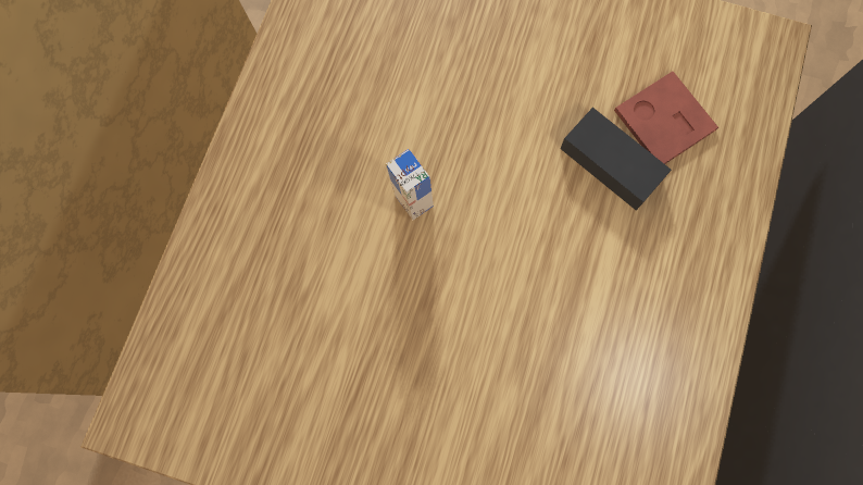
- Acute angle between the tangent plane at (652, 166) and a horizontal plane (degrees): 0 deg
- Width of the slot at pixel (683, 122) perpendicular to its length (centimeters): 1 centimeter
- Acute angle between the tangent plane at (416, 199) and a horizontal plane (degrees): 90 deg
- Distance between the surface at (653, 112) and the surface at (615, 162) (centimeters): 10 centimeters
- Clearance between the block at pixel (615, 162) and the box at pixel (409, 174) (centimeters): 17 centimeters
